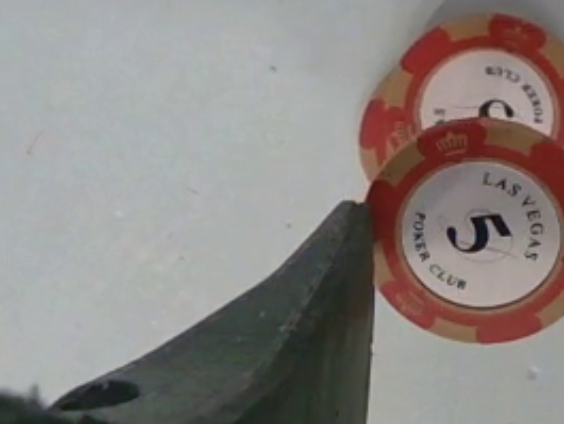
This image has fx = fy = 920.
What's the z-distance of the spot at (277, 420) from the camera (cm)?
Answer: 7.4 cm
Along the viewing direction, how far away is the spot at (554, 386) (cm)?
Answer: 20.8 cm
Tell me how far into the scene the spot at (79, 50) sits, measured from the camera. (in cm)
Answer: 19.8 cm
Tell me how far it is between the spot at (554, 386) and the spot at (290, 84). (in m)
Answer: 0.092 m
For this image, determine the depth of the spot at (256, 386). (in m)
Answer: 0.078 m
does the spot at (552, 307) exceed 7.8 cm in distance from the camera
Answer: yes
